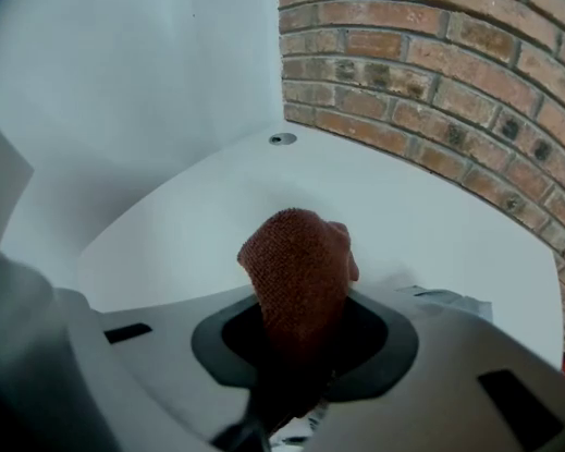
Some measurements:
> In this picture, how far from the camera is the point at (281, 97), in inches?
Measured from the camera, the point at (281, 97) is 15.4 inches away.
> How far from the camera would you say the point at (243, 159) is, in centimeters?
The estimated depth of the point at (243, 159) from the camera is 33.9 centimeters.
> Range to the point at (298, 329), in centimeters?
From where the picture was taken, the point at (298, 329) is about 7.2 centimeters away.
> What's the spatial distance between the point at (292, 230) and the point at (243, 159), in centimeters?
Measured point to point, the point at (292, 230) and the point at (243, 159) are 31.6 centimeters apart.
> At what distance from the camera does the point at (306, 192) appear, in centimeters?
The point at (306, 192) lies at roughly 26.1 centimeters from the camera.
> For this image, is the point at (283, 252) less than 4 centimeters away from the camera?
nope
